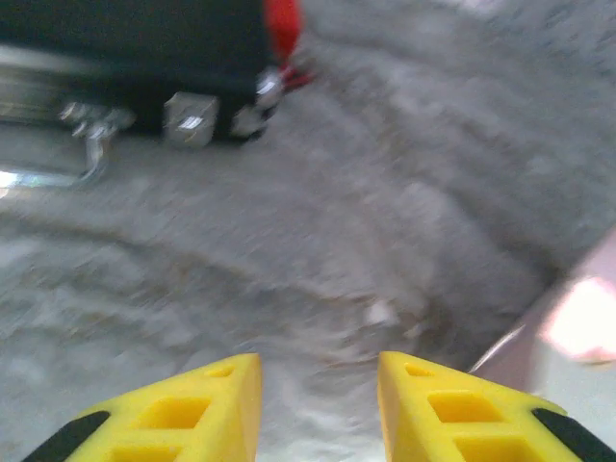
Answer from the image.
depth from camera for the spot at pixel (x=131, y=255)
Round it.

22 cm

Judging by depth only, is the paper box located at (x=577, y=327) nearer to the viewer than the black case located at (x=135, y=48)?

Yes

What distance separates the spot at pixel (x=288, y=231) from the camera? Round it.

26 cm

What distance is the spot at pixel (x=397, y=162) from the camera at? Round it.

33 cm

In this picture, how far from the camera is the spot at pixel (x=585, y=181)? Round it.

43 cm

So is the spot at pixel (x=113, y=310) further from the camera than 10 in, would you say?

No

